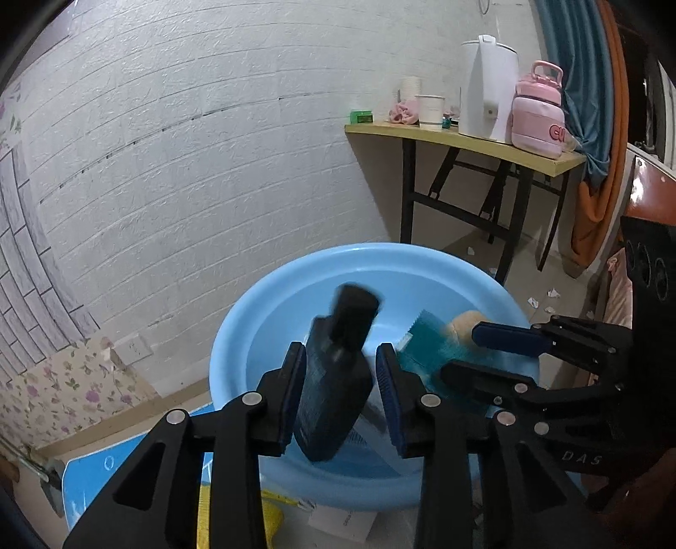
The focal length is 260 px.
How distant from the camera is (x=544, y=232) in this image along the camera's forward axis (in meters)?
1.194

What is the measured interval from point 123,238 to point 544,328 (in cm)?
76.1

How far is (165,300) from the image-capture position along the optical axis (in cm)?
60.9

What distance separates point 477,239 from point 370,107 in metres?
1.132

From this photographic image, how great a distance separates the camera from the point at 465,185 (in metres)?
1.042

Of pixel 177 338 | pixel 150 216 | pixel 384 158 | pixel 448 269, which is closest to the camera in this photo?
pixel 448 269

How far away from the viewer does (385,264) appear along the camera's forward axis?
0.285m

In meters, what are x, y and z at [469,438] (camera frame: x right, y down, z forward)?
(0.039, 0.047, 0.061)

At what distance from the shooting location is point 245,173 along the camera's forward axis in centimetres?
58.9

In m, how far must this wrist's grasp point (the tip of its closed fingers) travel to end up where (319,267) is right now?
0.161

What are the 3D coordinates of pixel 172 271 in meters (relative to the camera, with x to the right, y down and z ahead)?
(-0.445, -0.030, 0.586)

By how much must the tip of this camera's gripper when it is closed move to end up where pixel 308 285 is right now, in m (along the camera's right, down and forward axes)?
(-0.033, -0.032, 0.147)

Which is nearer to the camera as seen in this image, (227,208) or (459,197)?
(227,208)

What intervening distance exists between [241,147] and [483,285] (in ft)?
1.986

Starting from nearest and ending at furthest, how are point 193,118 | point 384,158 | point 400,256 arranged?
point 400,256, point 193,118, point 384,158

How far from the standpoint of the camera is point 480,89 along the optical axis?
30.3 cm

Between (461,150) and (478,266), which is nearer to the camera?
(461,150)

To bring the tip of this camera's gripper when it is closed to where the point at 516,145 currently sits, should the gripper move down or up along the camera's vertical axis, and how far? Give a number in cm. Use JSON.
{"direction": "up", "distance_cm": 28.0}

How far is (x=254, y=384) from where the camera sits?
19.1 centimetres

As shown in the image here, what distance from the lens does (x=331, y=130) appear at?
655mm

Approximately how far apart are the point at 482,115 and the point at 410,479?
0.532 meters

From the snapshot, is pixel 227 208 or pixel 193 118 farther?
pixel 227 208

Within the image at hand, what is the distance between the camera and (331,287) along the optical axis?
11.30 inches

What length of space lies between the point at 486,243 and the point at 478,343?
1.555 m

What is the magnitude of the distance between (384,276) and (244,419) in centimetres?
24.1

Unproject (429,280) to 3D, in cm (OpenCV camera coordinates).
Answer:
(9.6, -0.3, 26.6)

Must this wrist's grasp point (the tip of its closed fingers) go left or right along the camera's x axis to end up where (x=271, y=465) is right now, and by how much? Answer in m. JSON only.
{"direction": "left", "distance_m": 0.036}
